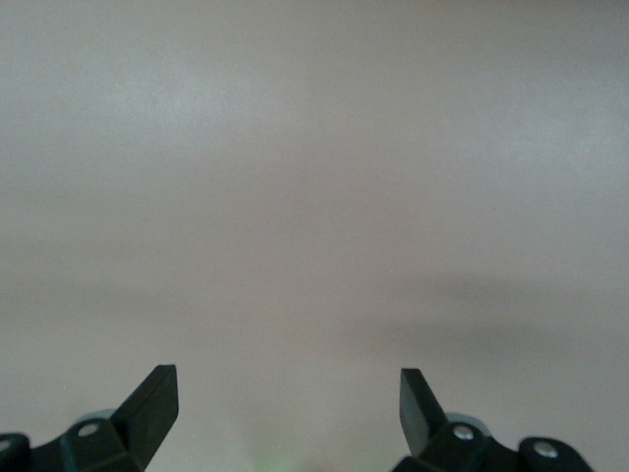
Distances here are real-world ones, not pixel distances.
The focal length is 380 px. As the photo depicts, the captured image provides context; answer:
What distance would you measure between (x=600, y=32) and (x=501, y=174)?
0.224 meters

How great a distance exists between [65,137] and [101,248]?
176 millimetres

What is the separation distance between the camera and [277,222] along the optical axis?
579 millimetres

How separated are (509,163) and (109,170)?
1.958 ft

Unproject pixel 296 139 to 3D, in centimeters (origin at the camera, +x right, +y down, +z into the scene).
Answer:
(-3.0, -14.4, 55.7)

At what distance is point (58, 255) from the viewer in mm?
602

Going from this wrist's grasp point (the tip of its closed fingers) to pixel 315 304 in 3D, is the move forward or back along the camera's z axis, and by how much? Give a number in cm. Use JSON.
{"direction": "forward", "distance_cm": 43.4}

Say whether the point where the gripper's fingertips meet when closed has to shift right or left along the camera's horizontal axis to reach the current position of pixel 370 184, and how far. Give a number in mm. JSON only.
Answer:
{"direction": "right", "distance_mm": 89}

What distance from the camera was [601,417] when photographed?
60.5cm

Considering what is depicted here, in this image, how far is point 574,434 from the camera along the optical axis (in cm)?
61.1

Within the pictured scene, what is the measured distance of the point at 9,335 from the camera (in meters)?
0.629

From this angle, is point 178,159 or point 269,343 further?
point 269,343

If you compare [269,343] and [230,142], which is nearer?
[230,142]

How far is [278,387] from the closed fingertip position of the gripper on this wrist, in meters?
0.500

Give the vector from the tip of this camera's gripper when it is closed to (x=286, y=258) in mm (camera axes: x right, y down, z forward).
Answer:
(-36, -28, 423)

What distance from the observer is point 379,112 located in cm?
54.6

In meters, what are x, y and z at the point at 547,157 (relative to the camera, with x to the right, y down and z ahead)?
(0.334, -0.115, 0.545)

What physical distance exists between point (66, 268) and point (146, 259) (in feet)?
0.446

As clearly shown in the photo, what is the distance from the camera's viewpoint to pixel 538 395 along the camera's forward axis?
605mm

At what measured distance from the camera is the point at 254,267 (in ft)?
1.942

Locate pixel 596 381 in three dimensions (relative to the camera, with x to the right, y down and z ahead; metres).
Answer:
(0.442, 0.227, 0.596)

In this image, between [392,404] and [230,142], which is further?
[392,404]

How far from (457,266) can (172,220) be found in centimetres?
44.2

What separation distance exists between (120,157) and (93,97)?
9.4 cm

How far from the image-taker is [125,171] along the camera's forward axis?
57.6 centimetres
